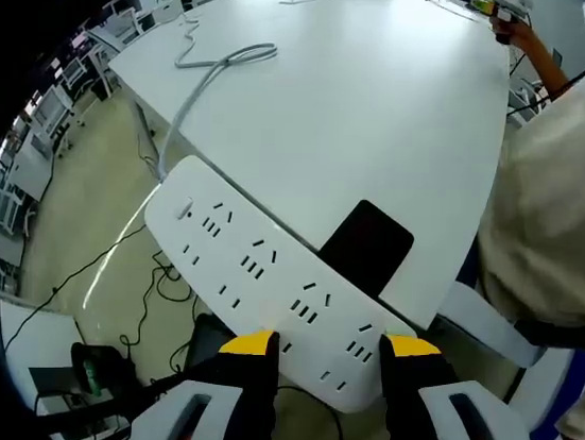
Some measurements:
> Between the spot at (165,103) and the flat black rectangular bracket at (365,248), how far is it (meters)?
About 0.29 meters apart.
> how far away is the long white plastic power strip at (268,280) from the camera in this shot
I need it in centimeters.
Approximately 13 centimeters.
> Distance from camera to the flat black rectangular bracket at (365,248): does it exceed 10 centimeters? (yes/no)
yes
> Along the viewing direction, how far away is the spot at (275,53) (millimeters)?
I'd estimate 249 millimeters.
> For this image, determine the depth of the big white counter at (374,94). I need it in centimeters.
Maybe 20 centimeters.
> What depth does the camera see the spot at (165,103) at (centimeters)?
Estimated at 23 centimeters.
